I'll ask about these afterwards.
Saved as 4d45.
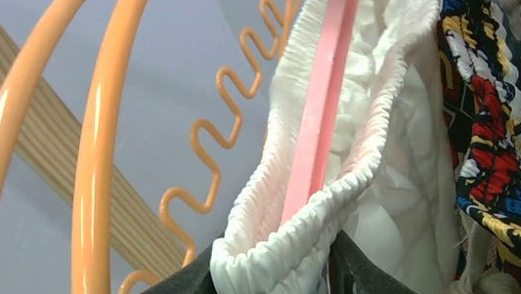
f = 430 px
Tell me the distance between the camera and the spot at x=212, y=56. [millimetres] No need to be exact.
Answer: 655 millimeters.
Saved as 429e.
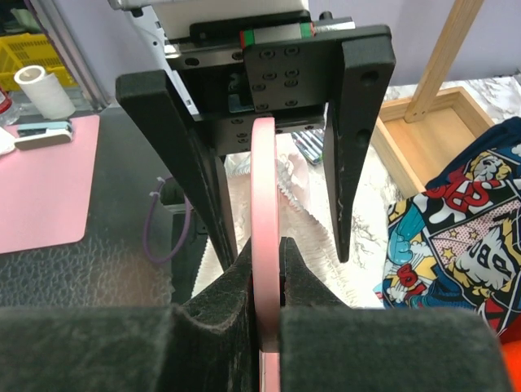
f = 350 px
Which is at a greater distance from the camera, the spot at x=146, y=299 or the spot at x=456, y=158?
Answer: The spot at x=456, y=158.
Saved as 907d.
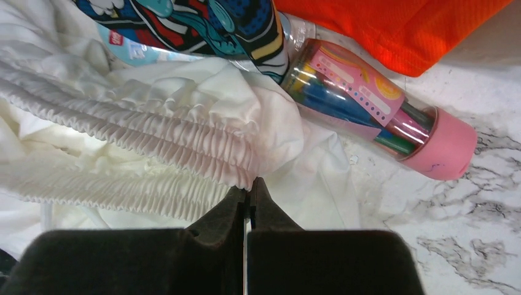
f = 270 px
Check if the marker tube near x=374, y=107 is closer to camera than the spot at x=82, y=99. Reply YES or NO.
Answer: NO.
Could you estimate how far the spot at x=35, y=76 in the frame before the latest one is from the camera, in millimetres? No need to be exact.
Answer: 749 millimeters.
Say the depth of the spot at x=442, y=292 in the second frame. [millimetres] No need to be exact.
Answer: 437 millimeters.
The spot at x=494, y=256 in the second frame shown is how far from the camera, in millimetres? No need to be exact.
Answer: 331 millimeters.
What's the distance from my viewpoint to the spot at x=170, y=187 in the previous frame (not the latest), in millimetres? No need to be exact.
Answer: 692 millimeters.
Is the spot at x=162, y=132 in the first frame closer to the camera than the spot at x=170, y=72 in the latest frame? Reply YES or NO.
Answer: NO.
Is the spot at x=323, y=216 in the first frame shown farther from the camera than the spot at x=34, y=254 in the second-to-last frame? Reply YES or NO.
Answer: NO.
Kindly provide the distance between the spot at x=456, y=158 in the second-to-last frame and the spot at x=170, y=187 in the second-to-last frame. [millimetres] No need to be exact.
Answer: 563 millimeters.
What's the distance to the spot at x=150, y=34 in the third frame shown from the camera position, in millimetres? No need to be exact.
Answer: 184 millimeters.
